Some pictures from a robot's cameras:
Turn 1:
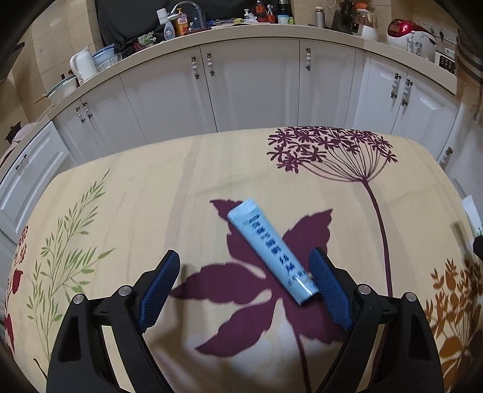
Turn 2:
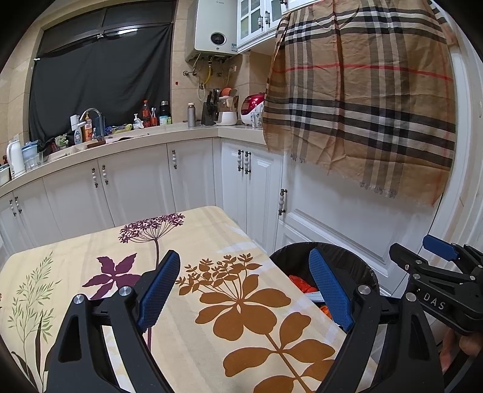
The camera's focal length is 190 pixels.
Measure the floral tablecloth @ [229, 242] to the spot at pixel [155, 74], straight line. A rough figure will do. 165 cm
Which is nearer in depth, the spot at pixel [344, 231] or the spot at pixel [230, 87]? the spot at pixel [344, 231]
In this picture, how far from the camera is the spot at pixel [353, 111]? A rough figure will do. 36 cm
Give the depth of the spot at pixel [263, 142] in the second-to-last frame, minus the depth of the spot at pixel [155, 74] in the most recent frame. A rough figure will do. -99 cm
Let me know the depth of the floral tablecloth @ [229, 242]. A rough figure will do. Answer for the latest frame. 35 cm
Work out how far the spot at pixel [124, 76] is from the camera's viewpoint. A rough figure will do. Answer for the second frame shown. 105 cm
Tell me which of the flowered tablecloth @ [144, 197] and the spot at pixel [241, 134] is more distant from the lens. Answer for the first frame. the spot at pixel [241, 134]
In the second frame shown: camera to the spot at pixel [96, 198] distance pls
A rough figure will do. 85 cm
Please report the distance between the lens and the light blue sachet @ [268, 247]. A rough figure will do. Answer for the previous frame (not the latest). 12 cm
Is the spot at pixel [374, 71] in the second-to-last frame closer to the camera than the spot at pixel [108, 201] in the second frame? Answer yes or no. yes
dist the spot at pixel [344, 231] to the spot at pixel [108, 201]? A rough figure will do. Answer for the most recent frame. 121 cm
